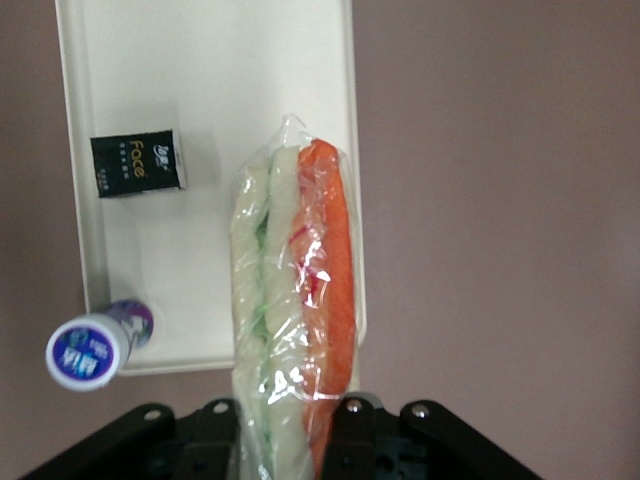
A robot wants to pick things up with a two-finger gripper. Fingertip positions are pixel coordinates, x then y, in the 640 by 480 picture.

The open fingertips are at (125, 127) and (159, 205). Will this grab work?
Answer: Yes

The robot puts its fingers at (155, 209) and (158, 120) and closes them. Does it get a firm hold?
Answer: Yes

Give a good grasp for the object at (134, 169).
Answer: [[139, 127], [150, 204]]

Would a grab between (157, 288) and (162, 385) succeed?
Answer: No

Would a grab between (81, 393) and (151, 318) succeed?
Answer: Yes

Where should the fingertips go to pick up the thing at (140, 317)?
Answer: [[72, 306], [129, 378]]

